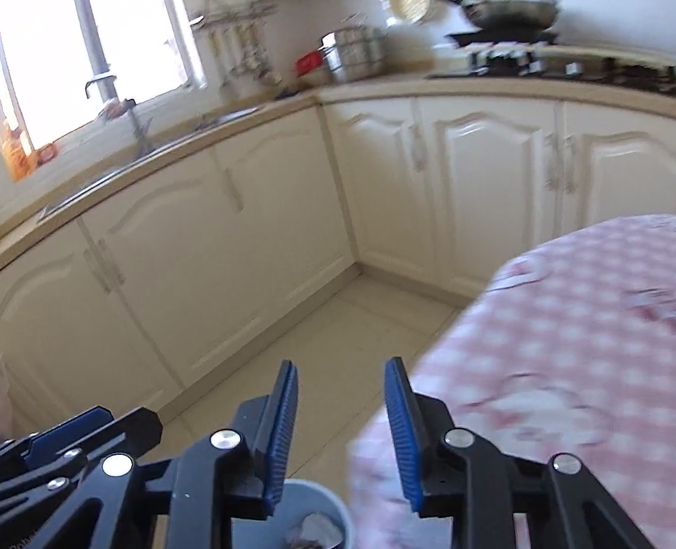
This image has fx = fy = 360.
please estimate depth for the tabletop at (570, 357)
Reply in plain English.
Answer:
Looks like 18.7 centimetres.
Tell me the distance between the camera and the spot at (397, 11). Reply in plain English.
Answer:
It's about 125.0 centimetres away.
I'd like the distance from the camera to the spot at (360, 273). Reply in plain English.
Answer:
155.8 centimetres.
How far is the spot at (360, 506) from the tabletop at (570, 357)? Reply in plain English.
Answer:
That's roughly 15.3 centimetres.
